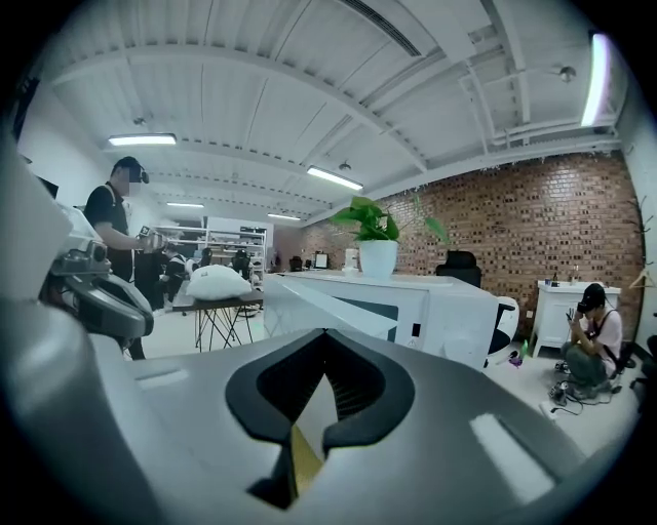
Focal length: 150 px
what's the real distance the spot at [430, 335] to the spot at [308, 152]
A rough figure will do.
Around 10 ft, point to point.
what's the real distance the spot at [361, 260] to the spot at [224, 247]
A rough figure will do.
Around 18 ft, point to point.
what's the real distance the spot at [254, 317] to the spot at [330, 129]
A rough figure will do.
Around 11 ft, point to point.
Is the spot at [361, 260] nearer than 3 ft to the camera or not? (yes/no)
yes
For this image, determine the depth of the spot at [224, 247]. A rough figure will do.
Approximately 15 ft.
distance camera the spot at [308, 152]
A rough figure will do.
Approximately 8 ft.
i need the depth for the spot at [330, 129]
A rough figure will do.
Looks like 6 ft.
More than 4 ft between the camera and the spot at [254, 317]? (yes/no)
yes
